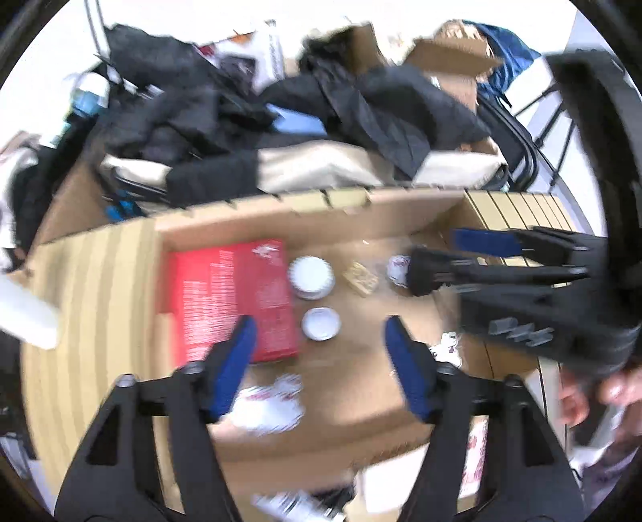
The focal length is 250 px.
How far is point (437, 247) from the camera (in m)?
0.27
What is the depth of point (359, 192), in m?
0.22
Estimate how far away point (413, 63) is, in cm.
30.6
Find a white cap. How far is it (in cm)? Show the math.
Location: (322, 323)
Endpoints: (302, 324), (340, 324)
Span in the image = 340 - 302 = 38 px
True span ≈ 3.3 cm
Distance from the camera = focal length * true span / span in the image = 250 * 3.3 / 38 = 21.7 cm
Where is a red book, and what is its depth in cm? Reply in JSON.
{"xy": [221, 283], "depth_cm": 19.2}
